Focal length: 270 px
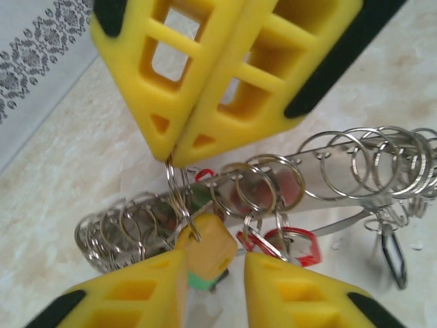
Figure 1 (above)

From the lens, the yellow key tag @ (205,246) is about 11.0 centimeters away.
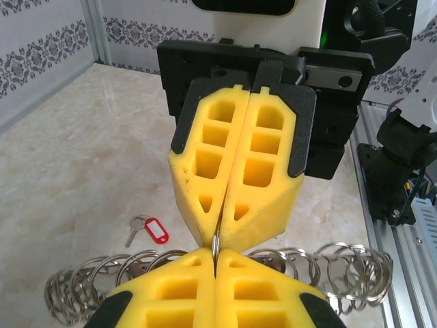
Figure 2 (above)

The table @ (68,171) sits 47.7 centimeters from the camera.
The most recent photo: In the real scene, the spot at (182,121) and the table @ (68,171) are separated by 44.7 centimeters, point to point.
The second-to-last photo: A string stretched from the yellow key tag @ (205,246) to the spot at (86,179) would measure 30.2 centimeters.
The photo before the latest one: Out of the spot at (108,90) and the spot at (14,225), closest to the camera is the spot at (14,225).
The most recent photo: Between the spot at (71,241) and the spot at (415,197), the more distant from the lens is the spot at (415,197).
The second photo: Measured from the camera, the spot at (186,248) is 39.0 centimeters away.
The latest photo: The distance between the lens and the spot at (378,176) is 49.0 centimeters.
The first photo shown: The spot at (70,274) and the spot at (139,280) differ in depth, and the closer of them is the spot at (139,280).
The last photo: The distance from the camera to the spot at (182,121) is 10.7 centimeters.
